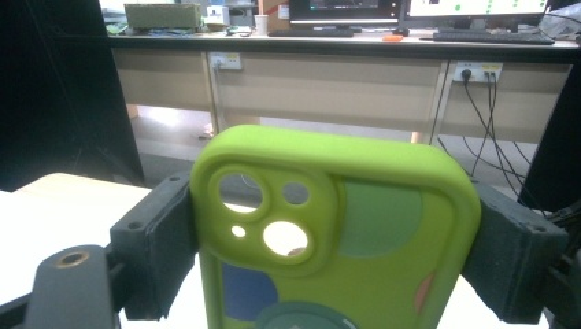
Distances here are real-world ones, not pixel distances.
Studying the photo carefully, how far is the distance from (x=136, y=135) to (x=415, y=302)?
253.4 centimetres

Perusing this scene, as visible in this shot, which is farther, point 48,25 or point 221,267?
point 48,25

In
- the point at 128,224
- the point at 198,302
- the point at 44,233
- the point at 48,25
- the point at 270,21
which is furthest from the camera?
the point at 270,21

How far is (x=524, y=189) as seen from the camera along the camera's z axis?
3.771 ft

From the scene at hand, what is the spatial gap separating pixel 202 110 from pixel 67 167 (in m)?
0.73

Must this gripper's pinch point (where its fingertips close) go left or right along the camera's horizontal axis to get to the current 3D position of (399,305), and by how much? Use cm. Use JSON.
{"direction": "right", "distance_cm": 2.3}

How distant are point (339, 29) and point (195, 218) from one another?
1789 millimetres

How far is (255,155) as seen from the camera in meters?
0.08

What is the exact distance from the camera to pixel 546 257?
66mm

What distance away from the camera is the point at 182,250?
0.266ft

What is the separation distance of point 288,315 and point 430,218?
5.3 cm

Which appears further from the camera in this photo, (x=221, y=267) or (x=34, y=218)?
(x=34, y=218)

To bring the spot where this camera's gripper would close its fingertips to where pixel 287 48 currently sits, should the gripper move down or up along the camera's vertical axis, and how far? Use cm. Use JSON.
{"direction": "up", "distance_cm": 47.9}

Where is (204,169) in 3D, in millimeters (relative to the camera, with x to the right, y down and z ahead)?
(-23, 1, 80)

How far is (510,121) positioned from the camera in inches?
51.32

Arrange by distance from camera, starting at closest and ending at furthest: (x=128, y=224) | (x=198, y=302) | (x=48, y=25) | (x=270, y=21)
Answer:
1. (x=128, y=224)
2. (x=198, y=302)
3. (x=48, y=25)
4. (x=270, y=21)

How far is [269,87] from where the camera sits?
1587 millimetres

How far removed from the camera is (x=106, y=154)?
1.45 m

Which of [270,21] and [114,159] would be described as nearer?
[114,159]

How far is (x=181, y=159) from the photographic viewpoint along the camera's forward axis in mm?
1934

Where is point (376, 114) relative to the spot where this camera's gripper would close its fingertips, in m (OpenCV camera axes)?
(0.420, -0.260, 1.380)

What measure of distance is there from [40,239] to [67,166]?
1.24 metres

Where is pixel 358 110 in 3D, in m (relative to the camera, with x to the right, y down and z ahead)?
(0.343, -0.276, 1.509)

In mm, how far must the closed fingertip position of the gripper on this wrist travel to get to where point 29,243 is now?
463

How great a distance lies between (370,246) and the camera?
8.2 cm

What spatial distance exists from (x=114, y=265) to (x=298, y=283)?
0.05 meters

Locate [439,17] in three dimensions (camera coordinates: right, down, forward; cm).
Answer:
(77.2, -76.8, 153.7)
